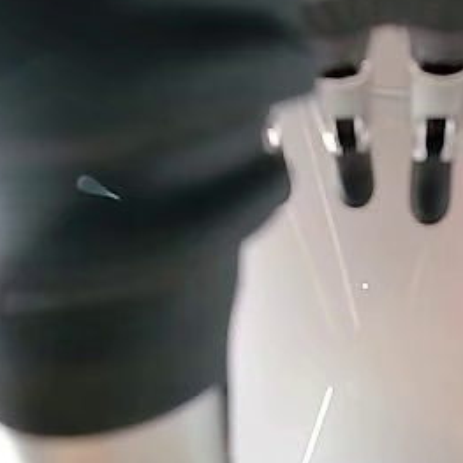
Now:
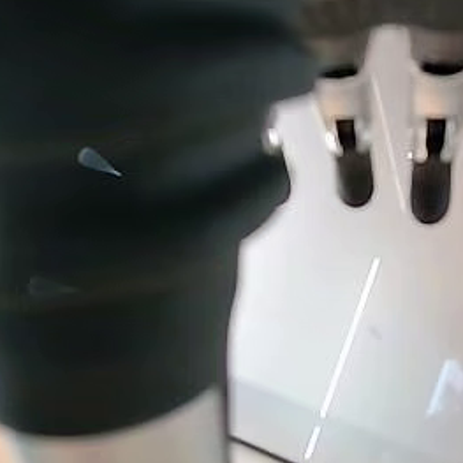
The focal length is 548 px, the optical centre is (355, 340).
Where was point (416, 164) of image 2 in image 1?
on the gripper
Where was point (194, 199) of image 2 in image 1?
on the gripper
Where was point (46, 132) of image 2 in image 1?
on the gripper
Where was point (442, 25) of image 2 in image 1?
on the gripper
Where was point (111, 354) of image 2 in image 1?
on the gripper
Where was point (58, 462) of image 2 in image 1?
on the gripper
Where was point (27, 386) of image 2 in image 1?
on the gripper
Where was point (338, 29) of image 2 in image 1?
on the gripper
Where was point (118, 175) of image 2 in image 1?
on the gripper
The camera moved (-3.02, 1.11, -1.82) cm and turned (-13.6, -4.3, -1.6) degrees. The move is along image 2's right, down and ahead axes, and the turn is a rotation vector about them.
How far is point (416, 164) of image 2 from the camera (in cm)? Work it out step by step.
Same point in image 1: it moves with the camera, so can't triangulate
Depth by eye ≈ 17.9 cm
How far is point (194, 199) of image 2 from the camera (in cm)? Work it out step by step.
Same point in image 1: it moves with the camera, so can't triangulate
Depth by eye ≈ 5.5 cm
